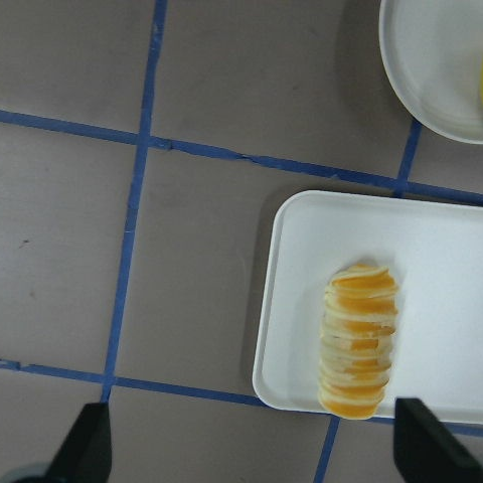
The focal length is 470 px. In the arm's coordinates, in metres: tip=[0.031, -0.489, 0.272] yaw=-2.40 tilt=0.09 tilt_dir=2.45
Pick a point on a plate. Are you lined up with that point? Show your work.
Plate: at (459, 261)
Spot straight below the gripper: (224, 248)
Error right in the image ≈ 0.224 m
Error up in the image ≈ -0.016 m
Image right, in the arm's axes = (cos(yaw), sin(yaw)) = (cos(-2.40), sin(-2.40)) = (-0.737, -0.675)
Image up, in the arm's axes = (-sin(yaw), cos(yaw)) = (0.675, -0.737)
Move = error right * image right + error up * image up = 0.224 * (-0.737, -0.675) + (-0.016) * (0.675, -0.737) = (-0.176, -0.139) m
New position = tip + move = (0.031, -0.489) + (-0.176, -0.139) = (-0.145, -0.628) m
Distance to move = sqrt((-0.176)^2 + (-0.139)^2) = 0.224 m
Lined up (within 0.02 m)? 0.224 >= 0.02, so no
